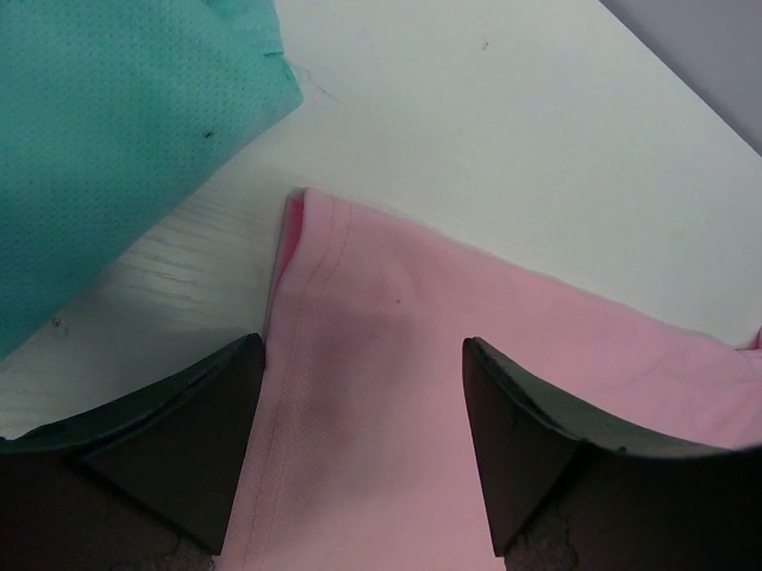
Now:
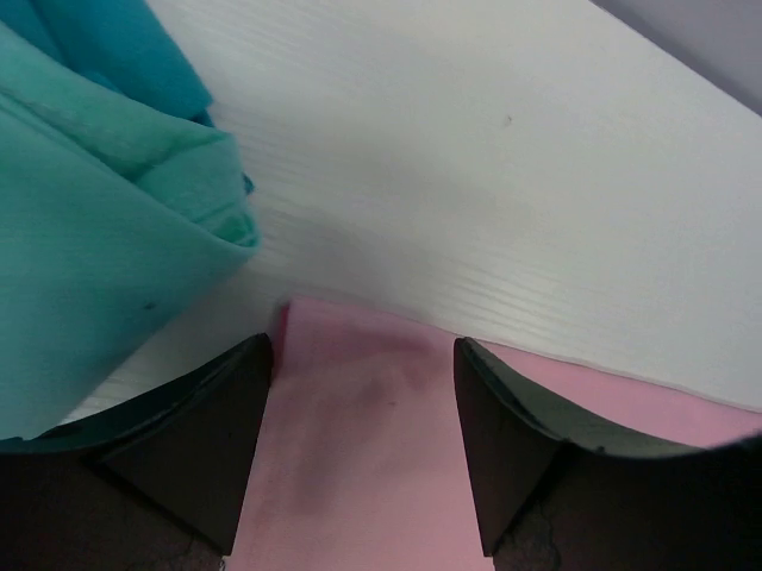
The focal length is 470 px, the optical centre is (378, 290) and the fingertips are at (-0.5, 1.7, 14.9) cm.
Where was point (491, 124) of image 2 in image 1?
[470, 45]
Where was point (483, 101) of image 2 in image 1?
[465, 25]
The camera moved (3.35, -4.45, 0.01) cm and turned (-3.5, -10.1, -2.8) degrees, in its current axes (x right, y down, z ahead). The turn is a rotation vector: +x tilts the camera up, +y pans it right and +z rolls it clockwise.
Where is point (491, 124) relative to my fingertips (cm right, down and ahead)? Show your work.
Match in image 1: (470, 45)
Lens distortion: small
With the camera's turn undone = (470, 45) rotated by (3.5, 10.1, 2.8) degrees = (579, -1)
Disparity in y = -1 - 124 = -125 px
Pixels from centre = -1 - 290 = -291 px
Depth = (focal length * move down - pixels from centre * move ahead) / disparity = (470 * (-4.45) - (-291) * 0.01) / (-125) = (-2091.5 - (-2.91)) / (-125) = -2088.59 / (-125) = 16.7 cm
Right of the camera = (x - centre x) * depth / focal length = (491 - 378) * 16.7 / 470 = 4.0 cm
Down from the camera = (y - centre y) * depth / focal length = (124 - 290) * 16.7 / 470 = -5.9 cm
Offset = (right, down, depth) - fingertips = (4.0, -5.9, 16.7) - (-0.5, 1.7, 14.9) = (4.5, -7.6, 1.8) cm
If I closed now, would that point be between the fingertips? no
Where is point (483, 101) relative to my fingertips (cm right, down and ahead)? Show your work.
Match in image 1: (465, 25)
Lens distortion: small
With the camera's turn undone = (465, 25) rotated by (3.5, 10.1, 2.8) degrees = (575, -23)
Disparity in y = -23 - 101 = -124 px
Pixels from centre = -23 - 290 = -313 px
Depth = (focal length * move down - pixels from centre * move ahead) / disparity = (470 * (-4.45) - (-313) * 0.01) / (-124) = (-2091.5 - (-3.13)) / (-124) = -2088.37 / (-124) = 16.8 cm
Right of the camera = (x - centre x) * depth / focal length = (483 - 378) * 16.8 / 470 = 3.8 cm
Down from the camera = (y - centre y) * depth / focal length = (101 - 290) * 16.8 / 470 = -6.8 cm
Offset = (right, down, depth) - fingertips = (3.8, -6.8, 16.8) - (-0.5, 1.7, 14.9) = (4.3, -8.5, 1.9) cm
If I closed now, would that point be between the fingertips? no
